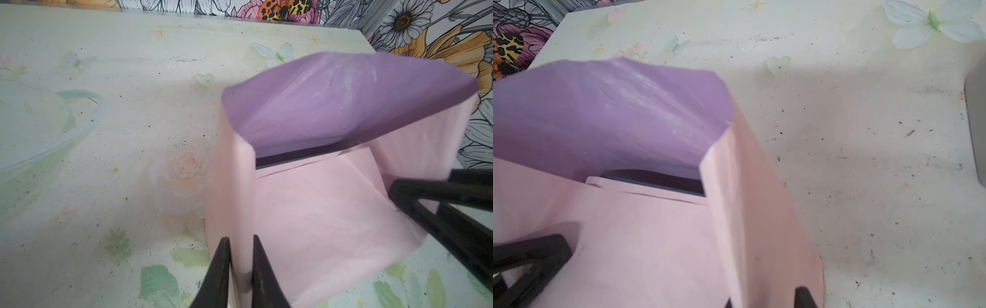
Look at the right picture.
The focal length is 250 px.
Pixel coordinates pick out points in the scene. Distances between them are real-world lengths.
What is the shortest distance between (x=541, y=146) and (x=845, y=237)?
0.726 feet

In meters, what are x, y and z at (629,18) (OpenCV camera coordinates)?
(-0.219, -0.257, 0.544)

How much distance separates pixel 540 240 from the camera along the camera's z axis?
5.46 inches

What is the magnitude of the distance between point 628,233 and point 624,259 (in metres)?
0.012

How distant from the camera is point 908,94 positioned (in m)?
0.245

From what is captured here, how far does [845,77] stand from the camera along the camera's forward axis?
11.21 inches

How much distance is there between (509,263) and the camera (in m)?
0.127

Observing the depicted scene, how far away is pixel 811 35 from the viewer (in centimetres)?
33.4

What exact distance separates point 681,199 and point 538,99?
73 mm

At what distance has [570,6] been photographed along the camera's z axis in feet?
2.309

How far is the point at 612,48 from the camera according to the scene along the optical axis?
1.692 ft

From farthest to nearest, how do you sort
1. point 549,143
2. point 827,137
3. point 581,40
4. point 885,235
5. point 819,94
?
point 581,40
point 819,94
point 827,137
point 885,235
point 549,143

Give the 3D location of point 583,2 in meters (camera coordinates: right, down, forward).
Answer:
(-0.386, -0.357, 0.690)

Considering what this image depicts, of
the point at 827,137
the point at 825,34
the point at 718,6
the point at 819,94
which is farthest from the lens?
the point at 718,6

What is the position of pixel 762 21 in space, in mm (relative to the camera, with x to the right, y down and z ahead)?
(38, -190, 385)

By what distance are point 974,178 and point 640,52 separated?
507 millimetres

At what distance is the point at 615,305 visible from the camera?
0.124 metres

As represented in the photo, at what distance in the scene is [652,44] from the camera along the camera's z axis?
1.546ft

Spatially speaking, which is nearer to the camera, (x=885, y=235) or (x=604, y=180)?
(x=604, y=180)

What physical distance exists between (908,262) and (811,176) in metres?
0.109

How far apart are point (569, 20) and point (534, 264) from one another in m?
0.679

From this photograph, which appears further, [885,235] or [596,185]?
[885,235]
